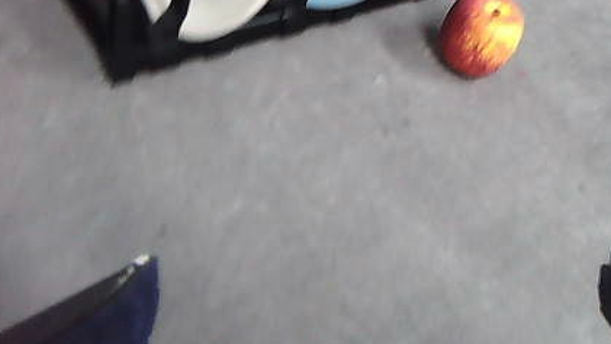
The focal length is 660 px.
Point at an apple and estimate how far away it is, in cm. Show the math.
Location: (484, 25)
Opposite edges: (449, 12), (512, 54)
Size in pixels = sqrt((512 - 449)^2 + (54 - 12)^2) = 76 px
Real size: about 6.7 cm
Depth = focal length * real size / size in pixels = 660 * 6.7 / 76 = 58.2 cm
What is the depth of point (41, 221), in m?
0.390
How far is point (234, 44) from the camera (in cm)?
52.8
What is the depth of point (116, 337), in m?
0.112
